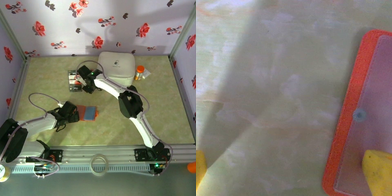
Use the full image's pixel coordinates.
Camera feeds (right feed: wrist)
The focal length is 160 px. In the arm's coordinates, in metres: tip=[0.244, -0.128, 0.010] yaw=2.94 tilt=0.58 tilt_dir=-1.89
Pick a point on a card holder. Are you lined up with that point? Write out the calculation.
Card holder: pixel (354, 94)
Going straight down, the gripper lands at: (282, 147)
Gap right in the picture ≈ 0.042 m
Gap up in the picture ≈ 0.032 m
Picture right, in the arm's axes = (cos(yaw), sin(yaw)) = (cos(2.94), sin(2.94)) = (-0.980, 0.200)
Picture up, in the arm's axes = (-sin(yaw), cos(yaw)) = (-0.200, -0.980)
Move = gap right × picture right + gap up × picture up = 0.042 × (-0.980, 0.200) + 0.032 × (-0.200, -0.980) = (-0.048, -0.023) m
Goal = tip + move = (0.244, -0.128) + (-0.048, -0.023) = (0.196, -0.151) m
Distance to move = √((-0.048)² + (-0.023)²) = 0.053 m
Lined up (within 0.02 m)? 0.053 ≥ 0.02, so no
